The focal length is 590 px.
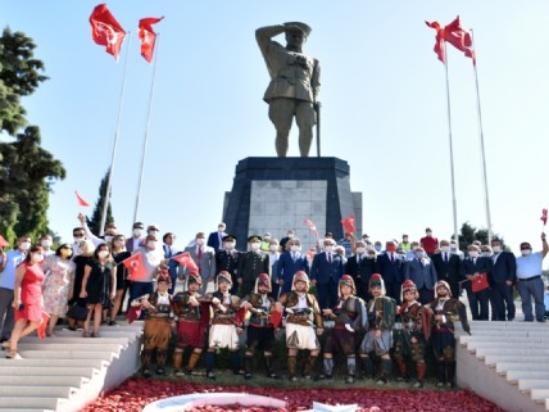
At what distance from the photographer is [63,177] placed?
19.2m

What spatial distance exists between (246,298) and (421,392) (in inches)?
112

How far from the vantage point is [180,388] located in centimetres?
792

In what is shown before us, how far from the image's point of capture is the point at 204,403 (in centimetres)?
715

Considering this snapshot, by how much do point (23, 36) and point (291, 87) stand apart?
833cm

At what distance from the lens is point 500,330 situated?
9.02 m

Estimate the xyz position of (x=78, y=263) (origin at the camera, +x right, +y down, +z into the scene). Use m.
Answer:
(-2.75, 0.82, 8.72)

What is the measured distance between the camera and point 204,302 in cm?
863

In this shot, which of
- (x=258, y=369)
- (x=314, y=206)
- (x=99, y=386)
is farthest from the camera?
(x=314, y=206)

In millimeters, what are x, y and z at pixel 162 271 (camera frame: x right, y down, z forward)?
(-1710, 1008, 9333)

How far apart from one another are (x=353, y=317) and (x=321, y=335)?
26.8 inches

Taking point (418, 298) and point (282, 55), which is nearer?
point (418, 298)

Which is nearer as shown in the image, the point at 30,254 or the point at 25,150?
the point at 30,254

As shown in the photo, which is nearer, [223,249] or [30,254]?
[30,254]

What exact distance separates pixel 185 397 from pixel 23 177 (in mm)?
12902

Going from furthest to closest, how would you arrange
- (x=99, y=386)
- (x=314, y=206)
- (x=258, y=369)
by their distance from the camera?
(x=314, y=206), (x=258, y=369), (x=99, y=386)

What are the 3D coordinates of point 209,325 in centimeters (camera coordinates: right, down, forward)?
(-91, 170, 856)

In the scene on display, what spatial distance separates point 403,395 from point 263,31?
13.4 metres

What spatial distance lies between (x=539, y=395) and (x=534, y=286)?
349 cm

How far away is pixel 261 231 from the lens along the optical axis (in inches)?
622

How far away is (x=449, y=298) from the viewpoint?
8752 millimetres

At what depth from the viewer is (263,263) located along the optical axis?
10.0 metres

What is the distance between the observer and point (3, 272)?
351 inches
